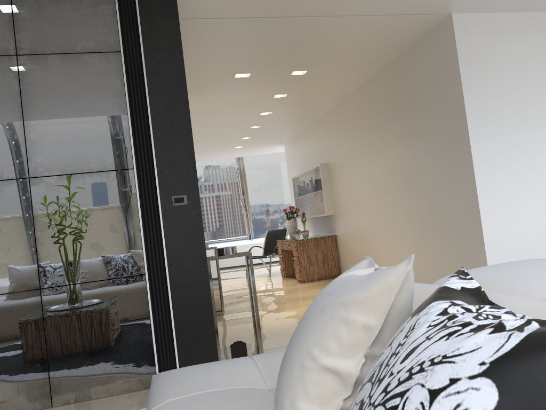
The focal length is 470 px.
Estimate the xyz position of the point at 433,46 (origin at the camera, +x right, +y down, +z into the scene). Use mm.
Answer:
(1696, -1668, 4989)

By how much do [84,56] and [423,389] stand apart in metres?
3.50

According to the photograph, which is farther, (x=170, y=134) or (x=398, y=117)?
(x=398, y=117)

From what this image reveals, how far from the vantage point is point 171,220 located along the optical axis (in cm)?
350

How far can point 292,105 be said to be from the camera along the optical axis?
7.49 m

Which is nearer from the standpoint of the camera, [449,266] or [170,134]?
[170,134]

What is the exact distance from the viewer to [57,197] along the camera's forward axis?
11.0 ft

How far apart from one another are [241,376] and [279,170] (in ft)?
38.3

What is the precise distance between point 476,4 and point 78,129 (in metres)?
3.78

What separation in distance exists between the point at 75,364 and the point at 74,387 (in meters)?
0.16

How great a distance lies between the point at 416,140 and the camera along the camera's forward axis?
5.52m

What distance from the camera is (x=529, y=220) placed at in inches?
184

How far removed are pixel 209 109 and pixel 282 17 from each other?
9.92 ft

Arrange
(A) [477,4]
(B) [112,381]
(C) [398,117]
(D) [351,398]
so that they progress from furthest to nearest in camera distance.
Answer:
(C) [398,117] > (A) [477,4] > (B) [112,381] > (D) [351,398]

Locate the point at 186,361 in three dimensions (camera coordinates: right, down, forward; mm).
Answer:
(-629, 1144, 3457)

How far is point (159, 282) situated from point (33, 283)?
85 centimetres

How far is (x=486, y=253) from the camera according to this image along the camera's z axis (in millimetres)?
4539

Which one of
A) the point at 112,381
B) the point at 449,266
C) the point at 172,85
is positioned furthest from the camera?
the point at 449,266

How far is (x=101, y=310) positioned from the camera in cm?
335

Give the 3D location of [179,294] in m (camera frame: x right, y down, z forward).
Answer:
(-0.68, 0.66, 3.48)

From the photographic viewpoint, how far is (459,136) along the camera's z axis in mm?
4728

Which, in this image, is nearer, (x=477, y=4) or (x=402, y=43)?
(x=477, y=4)

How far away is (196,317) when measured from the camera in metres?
3.49
